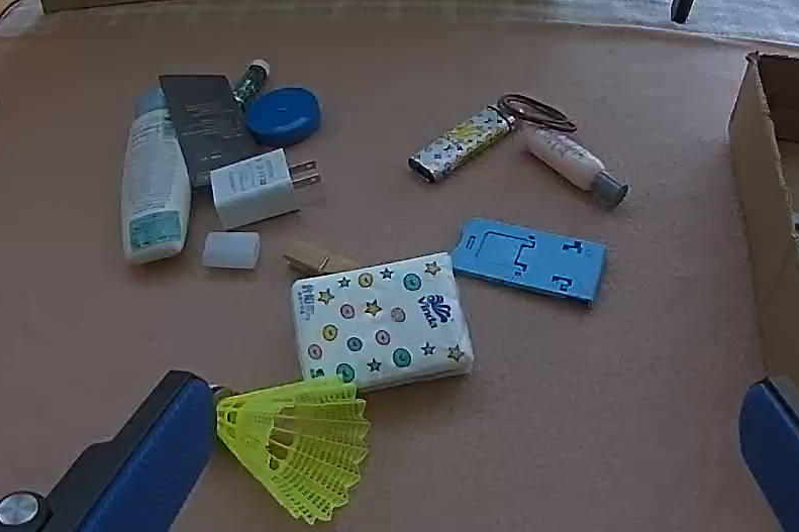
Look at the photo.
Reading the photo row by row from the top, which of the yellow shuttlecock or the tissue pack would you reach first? the tissue pack
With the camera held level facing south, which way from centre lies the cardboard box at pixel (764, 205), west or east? west
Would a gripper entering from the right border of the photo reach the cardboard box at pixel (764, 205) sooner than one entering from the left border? yes
